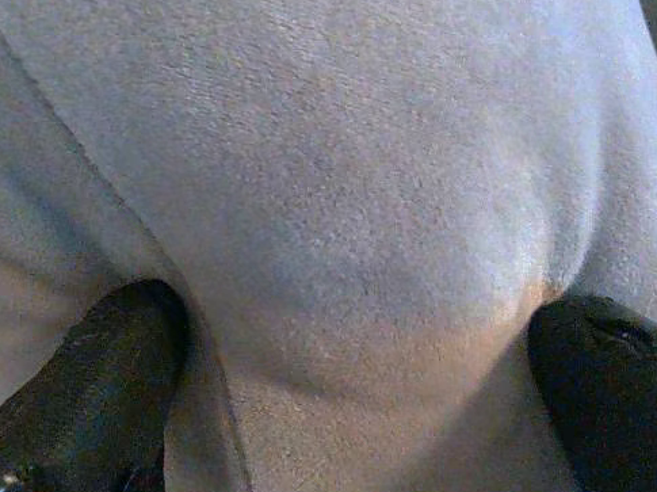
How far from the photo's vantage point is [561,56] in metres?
0.083

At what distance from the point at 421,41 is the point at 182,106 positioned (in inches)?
1.25

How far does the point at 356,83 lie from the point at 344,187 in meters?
0.013

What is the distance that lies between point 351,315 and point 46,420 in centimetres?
4.0

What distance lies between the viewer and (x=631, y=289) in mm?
94

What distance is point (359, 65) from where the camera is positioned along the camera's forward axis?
0.071 metres

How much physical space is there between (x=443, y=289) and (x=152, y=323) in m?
0.042

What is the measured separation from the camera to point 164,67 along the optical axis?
6.7 centimetres

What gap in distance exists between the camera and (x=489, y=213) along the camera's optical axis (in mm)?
80

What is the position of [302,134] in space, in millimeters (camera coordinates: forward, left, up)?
(69, 3, 13)

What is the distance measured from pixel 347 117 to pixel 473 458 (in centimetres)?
6.0

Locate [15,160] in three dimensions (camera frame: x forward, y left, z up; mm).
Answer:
(75, 43, 12)

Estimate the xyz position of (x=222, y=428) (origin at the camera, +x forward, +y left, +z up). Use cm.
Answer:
(8.7, 1.7, -3.0)

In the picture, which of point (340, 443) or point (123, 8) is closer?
point (123, 8)

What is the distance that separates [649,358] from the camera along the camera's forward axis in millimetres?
74

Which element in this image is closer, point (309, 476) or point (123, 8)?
point (123, 8)

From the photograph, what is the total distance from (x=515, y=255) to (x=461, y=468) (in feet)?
0.120

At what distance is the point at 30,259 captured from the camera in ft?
0.282

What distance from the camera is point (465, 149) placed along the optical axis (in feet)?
0.252

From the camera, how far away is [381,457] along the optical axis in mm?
88
